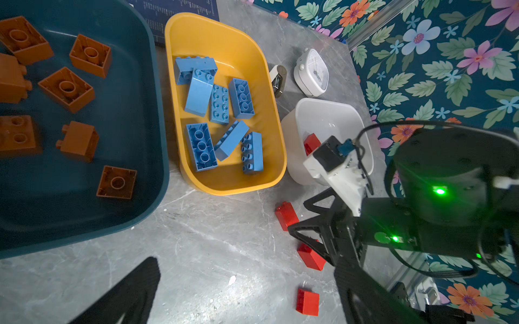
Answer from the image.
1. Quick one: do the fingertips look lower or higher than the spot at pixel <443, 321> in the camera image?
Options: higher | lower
higher
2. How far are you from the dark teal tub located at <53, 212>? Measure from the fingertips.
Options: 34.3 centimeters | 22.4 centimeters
22.4 centimeters
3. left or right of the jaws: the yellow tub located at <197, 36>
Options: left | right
left
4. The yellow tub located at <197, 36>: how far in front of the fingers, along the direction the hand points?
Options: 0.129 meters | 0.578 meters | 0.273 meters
0.273 meters
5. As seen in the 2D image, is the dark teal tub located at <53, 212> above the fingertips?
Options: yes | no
yes
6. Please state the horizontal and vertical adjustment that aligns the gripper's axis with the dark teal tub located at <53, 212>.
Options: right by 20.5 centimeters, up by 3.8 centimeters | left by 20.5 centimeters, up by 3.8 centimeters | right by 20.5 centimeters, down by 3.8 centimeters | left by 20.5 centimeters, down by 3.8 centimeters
left by 20.5 centimeters, down by 3.8 centimeters
